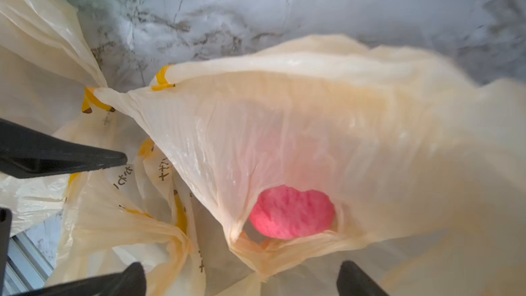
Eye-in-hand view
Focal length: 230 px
To center the bag seen at (9, 63) on the gripper's axis, what sideways and vertical motion is required, in millimeters? Roughly is fine. Count right and down as positive.
Answer: -282, -48
distance camera the bag seen at (9, 63)
Measure in millimeters. Roughly is fine.
Answer: 271
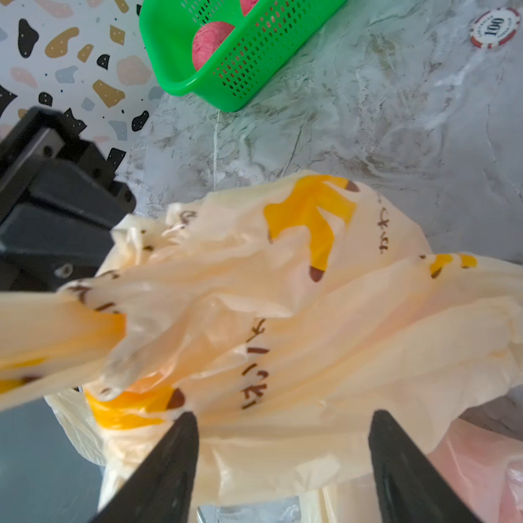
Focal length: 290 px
To center the plastic bag seen at (516, 483) on the gripper's axis, what sideways and vertical motion is required, in millimeters? Roughly is fine. Count right and down as positive.
Answer: +122, +81
distance camera the plastic bag seen at (516, 483)
Measure in millimeters. Roughly is fine.
Answer: 155
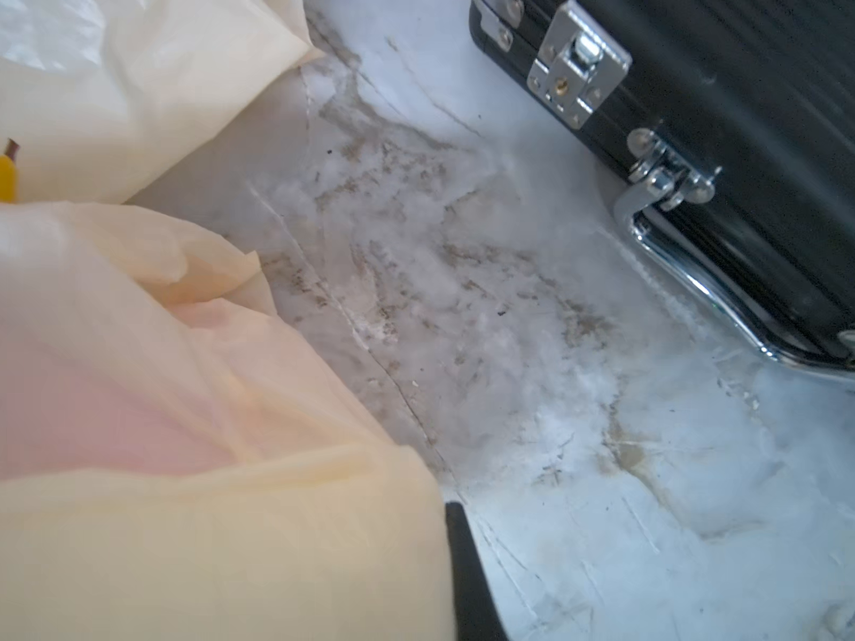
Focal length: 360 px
To center the black hard case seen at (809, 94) on the gripper's axis, what sideways and vertical motion is required, in millimeters? Roughly is fine. Use signs: + is right and down.
Answer: +102, -95
distance camera the black hard case
Measure in millimeters. Roughly is fine.
Answer: 101
